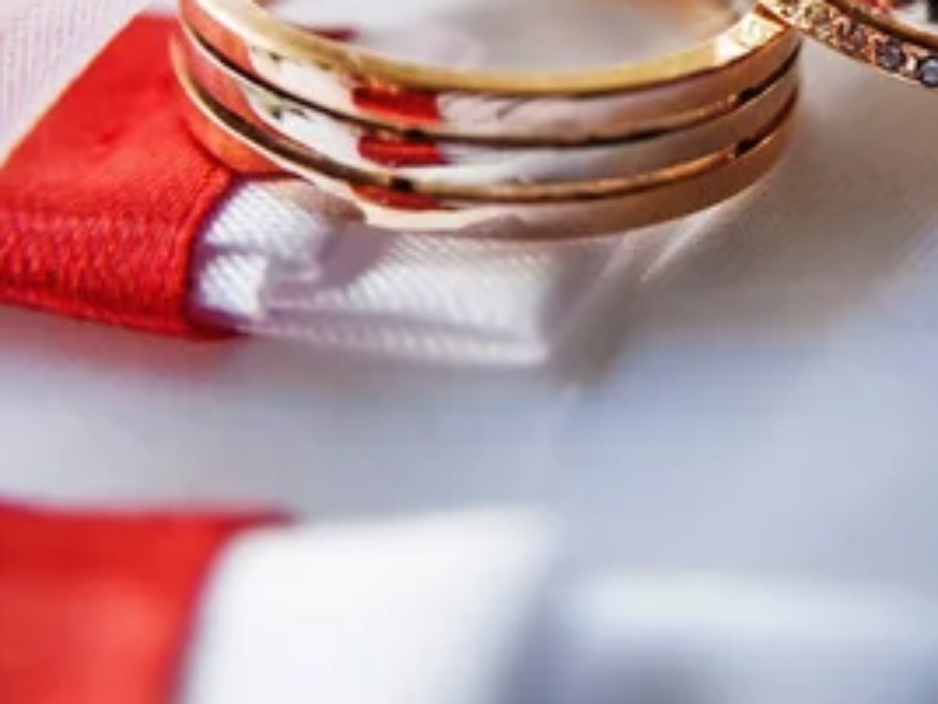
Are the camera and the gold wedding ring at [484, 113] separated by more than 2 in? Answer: yes
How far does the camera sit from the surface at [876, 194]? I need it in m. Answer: It's 0.124 m away.
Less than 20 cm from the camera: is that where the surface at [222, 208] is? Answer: yes
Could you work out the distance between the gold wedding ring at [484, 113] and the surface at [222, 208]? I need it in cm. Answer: I get 1.0 cm.
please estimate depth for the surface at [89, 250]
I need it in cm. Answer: That's 11.7 cm.
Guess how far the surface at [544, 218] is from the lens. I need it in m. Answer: It's 0.122 m away.
